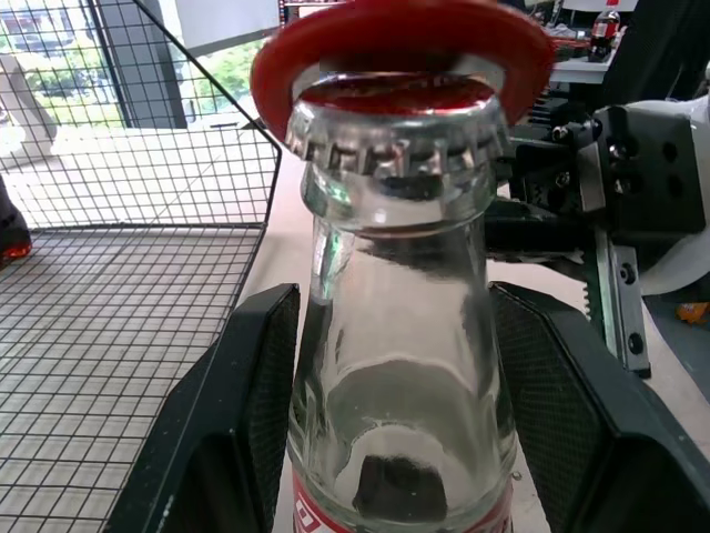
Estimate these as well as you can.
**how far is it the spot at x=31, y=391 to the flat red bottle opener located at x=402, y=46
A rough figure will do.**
about 0.27m

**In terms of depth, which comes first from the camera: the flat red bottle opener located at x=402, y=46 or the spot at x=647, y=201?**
the flat red bottle opener located at x=402, y=46

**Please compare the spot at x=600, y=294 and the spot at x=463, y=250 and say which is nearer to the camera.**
the spot at x=463, y=250

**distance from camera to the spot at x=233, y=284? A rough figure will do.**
about 0.31m

